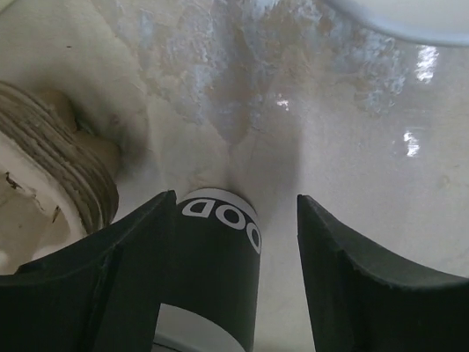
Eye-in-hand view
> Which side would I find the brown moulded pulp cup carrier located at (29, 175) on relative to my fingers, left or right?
left
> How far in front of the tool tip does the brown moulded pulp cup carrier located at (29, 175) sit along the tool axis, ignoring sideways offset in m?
0.012 metres
